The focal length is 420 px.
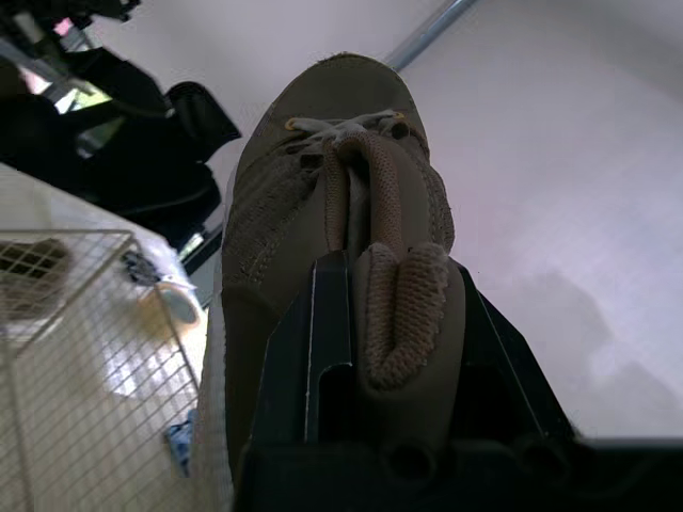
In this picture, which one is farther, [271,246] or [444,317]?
[271,246]

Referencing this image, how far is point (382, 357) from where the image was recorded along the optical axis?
6.3cm

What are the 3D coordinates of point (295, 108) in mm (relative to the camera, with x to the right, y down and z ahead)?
(-19, -61, 177)

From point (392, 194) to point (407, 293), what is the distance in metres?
0.035

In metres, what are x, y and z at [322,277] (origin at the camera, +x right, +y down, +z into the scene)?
(-0.003, 0.005, 0.081)

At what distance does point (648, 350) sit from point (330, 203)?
0.851m

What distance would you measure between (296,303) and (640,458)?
0.053 meters

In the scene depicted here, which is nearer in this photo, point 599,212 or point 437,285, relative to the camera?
point 437,285

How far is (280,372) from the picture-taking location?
0.205ft

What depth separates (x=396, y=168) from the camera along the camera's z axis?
0.103 metres

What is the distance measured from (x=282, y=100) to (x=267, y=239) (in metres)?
0.092

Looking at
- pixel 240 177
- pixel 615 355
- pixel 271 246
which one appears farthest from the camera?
pixel 615 355

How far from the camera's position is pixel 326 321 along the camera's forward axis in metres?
0.069

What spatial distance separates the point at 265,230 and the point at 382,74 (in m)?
0.098

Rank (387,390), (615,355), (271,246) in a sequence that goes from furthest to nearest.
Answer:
1. (615,355)
2. (271,246)
3. (387,390)

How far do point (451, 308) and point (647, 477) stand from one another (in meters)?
0.031

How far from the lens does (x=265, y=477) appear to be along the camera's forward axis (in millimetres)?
49

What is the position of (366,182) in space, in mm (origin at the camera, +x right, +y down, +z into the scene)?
(7, -18, 108)

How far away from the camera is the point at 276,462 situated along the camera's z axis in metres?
0.050

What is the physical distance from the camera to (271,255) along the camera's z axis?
110 millimetres

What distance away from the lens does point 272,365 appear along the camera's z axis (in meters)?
0.064

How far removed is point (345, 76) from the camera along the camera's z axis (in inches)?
6.97

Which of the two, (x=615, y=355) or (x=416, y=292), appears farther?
(x=615, y=355)
